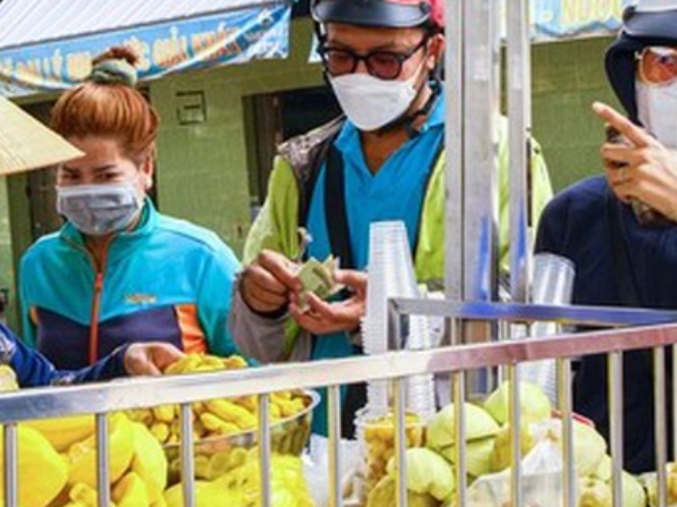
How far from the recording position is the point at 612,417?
157cm

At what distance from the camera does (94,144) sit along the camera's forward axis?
347 cm

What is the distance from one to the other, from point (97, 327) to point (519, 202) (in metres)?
1.56

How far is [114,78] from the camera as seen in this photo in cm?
359

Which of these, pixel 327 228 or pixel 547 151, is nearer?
pixel 327 228

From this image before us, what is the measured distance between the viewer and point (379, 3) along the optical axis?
2720mm

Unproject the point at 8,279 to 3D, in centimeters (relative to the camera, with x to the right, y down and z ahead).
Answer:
(-324, 25, 1452)

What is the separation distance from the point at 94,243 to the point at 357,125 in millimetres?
947

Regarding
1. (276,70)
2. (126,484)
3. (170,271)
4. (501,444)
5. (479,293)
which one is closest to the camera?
(126,484)

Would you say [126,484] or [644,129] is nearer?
[126,484]

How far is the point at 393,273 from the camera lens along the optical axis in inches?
92.6

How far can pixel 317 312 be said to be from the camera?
2.59 m

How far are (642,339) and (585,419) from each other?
0.50 m

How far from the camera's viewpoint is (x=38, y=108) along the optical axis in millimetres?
14314

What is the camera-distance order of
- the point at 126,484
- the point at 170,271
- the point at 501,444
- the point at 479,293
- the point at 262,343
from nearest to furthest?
the point at 126,484, the point at 501,444, the point at 479,293, the point at 262,343, the point at 170,271

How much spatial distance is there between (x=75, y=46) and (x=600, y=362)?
896 centimetres

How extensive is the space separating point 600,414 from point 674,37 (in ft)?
2.01

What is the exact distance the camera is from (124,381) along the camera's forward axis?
3.95 feet

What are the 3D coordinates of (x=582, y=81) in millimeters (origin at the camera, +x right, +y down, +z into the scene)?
(1563, -1100, 9225)

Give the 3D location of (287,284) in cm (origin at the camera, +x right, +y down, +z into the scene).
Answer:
(-9, 5, 262)

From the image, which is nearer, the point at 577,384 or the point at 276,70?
the point at 577,384

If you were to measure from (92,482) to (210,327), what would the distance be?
7.09ft

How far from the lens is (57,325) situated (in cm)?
361
